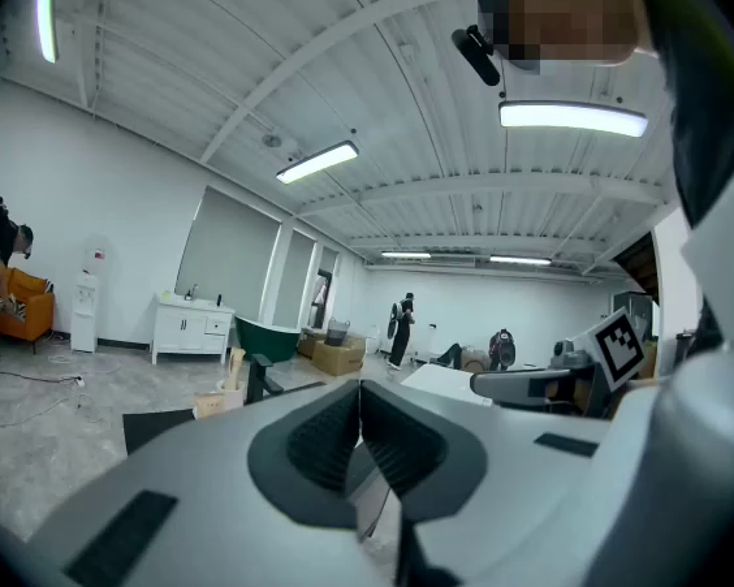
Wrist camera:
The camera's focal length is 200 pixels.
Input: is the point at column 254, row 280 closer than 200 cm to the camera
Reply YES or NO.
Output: NO
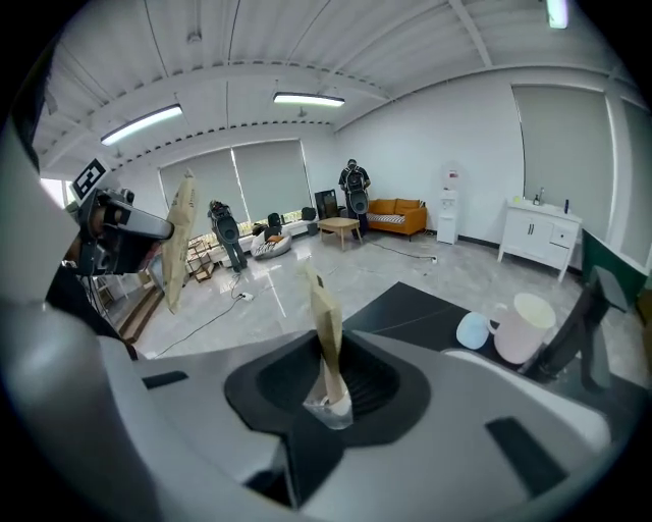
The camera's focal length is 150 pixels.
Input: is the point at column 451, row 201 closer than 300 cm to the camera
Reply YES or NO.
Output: YES
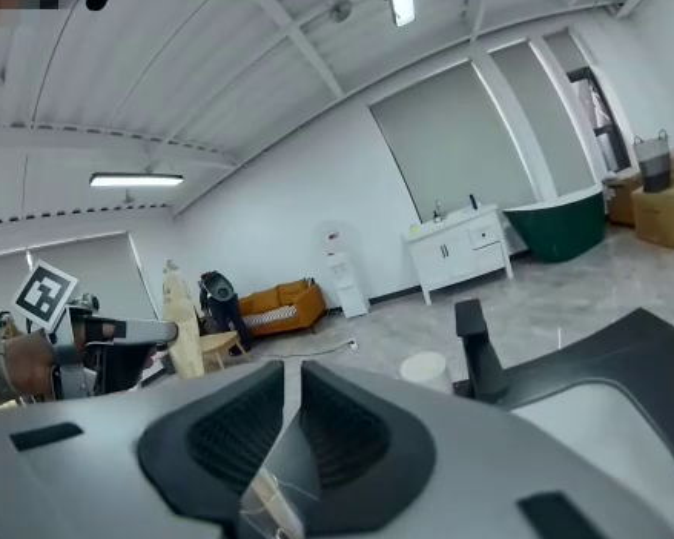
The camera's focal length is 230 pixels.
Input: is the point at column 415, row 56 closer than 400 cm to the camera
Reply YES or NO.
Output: YES
